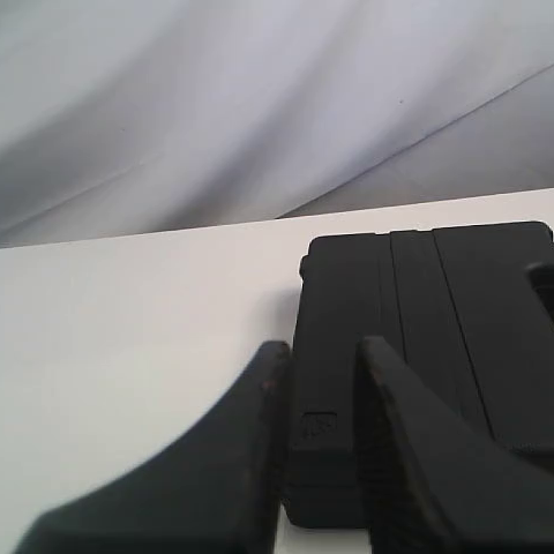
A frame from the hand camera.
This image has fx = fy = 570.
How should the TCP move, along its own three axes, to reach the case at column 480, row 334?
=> It's 10.2 centimetres to the right, 10.3 centimetres down and 21.7 centimetres forward.
